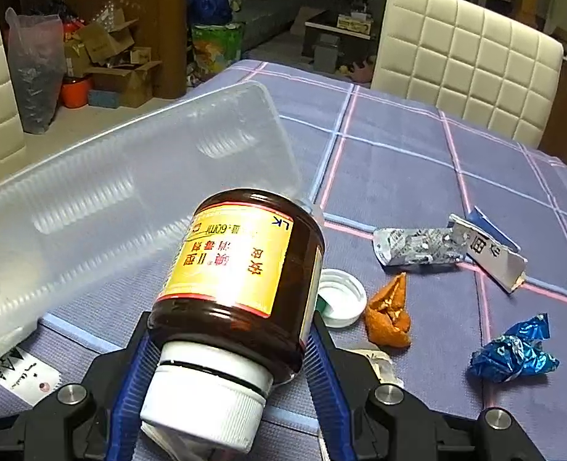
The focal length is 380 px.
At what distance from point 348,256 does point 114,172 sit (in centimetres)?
19.0

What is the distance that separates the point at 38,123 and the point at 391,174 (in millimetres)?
2163

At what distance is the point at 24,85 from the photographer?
1683 mm

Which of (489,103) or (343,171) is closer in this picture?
(343,171)

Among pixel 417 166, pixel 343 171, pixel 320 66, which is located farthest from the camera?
pixel 320 66

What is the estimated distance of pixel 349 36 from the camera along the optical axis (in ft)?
9.832

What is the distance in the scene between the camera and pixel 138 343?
9.2cm

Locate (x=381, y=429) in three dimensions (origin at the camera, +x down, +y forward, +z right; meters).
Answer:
(0.042, 0.071, 0.022)

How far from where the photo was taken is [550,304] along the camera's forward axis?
0.906ft

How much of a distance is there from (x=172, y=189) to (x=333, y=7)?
546.0 centimetres

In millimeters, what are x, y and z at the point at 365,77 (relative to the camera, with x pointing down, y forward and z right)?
(-1313, 3076, 739)

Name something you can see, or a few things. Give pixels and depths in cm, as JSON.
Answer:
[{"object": "loose white lid", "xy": [339, 297], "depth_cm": 24.3}, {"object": "orange scrap", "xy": [389, 310], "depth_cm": 24.1}, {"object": "blue foil wrapper", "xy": [515, 353], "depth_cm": 19.7}, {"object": "brown bottle", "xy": [244, 270], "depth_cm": 9.2}, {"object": "white cap", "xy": [207, 405], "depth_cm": 7.7}]

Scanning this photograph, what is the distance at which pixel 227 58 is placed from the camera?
2.530 meters

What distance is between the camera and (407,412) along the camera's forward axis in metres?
0.072

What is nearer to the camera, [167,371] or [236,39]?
[167,371]

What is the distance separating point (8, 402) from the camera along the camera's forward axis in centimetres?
14.9

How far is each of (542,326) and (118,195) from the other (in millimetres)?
262

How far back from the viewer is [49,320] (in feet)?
0.640
